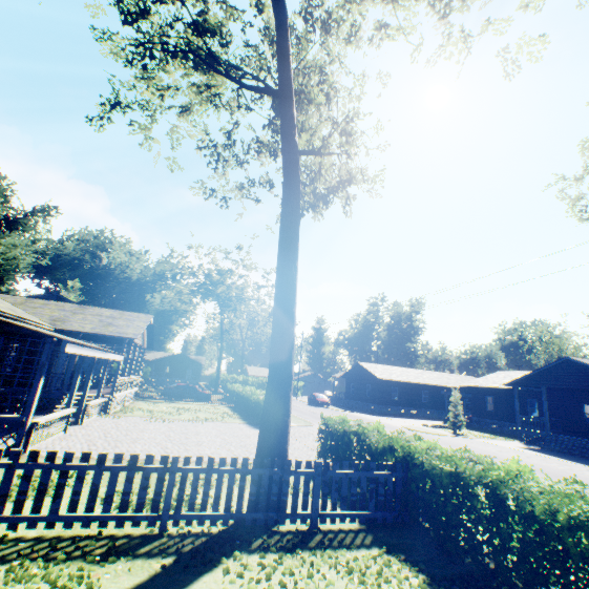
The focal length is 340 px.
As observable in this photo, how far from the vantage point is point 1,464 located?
601 centimetres

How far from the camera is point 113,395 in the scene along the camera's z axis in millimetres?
20131

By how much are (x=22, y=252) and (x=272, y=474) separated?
56.3m

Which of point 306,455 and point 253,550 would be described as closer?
point 253,550

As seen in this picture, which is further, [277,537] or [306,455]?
[306,455]

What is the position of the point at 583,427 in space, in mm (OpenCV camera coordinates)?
(24131, 11106, 27855)

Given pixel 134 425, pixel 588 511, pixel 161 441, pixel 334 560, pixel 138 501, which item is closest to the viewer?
pixel 588 511

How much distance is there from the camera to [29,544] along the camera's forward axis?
18.6 feet

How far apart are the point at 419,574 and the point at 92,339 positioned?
1086 inches

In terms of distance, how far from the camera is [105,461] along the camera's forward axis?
6.48 meters

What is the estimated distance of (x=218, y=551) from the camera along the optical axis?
596 centimetres

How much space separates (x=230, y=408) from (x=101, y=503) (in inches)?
941

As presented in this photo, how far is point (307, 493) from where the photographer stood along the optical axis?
7403 mm

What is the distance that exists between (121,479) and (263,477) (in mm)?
4513

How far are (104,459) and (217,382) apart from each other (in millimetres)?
47599

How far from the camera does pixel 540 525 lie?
500cm

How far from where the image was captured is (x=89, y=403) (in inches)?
649

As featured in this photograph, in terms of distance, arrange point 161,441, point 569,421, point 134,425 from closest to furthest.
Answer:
point 161,441, point 134,425, point 569,421

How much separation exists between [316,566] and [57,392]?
19255mm

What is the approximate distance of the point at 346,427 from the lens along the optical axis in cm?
1123

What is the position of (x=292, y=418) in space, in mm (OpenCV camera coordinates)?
(-134, 9871, 27220)

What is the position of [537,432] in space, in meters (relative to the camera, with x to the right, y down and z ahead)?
(19.18, 10.84, 26.45)
